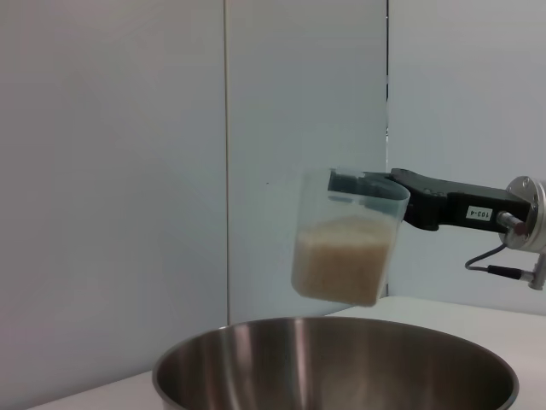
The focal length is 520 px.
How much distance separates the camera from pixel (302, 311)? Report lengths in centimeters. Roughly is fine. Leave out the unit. 77
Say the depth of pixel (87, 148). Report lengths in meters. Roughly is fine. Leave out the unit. 0.52
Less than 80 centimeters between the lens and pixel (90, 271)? Yes
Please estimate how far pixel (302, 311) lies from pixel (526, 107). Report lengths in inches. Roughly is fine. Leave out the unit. 18
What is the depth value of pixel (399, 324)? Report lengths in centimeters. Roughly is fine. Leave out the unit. 41
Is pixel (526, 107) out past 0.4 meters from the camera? Yes
